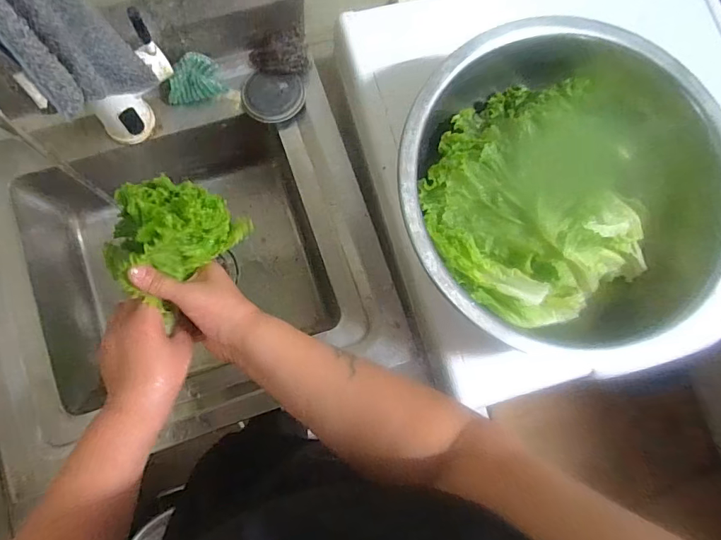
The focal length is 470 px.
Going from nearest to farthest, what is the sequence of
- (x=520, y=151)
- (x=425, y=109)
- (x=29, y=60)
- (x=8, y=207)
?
1. (x=29, y=60)
2. (x=425, y=109)
3. (x=520, y=151)
4. (x=8, y=207)

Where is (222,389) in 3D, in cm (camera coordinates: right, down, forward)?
(-19.1, 16.4, 63.3)

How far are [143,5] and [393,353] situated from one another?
0.512m

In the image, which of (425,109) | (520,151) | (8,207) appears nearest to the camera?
(425,109)

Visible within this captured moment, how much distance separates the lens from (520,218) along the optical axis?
0.534 metres

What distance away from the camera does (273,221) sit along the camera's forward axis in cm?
79.6

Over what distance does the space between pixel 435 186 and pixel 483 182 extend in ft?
0.175

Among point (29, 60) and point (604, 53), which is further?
point (604, 53)

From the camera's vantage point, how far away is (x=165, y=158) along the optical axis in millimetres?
714

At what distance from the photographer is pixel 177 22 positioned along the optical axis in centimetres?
56.2

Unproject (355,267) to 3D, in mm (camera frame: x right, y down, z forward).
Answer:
(-7, -3, 622)

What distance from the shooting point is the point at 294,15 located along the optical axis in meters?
0.612

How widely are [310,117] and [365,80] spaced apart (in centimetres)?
9.2

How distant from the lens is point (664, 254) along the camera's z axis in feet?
1.882

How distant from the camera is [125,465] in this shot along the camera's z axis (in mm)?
357

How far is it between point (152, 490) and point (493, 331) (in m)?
0.474

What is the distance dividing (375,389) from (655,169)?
43.2 cm

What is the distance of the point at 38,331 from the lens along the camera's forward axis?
22.38 inches

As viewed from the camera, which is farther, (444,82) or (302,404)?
(444,82)

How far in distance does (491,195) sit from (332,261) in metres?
0.215

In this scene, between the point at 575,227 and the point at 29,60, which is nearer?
the point at 29,60

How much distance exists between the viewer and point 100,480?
340mm

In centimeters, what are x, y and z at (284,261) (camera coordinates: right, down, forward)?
(-13.2, -1.5, 80.0)
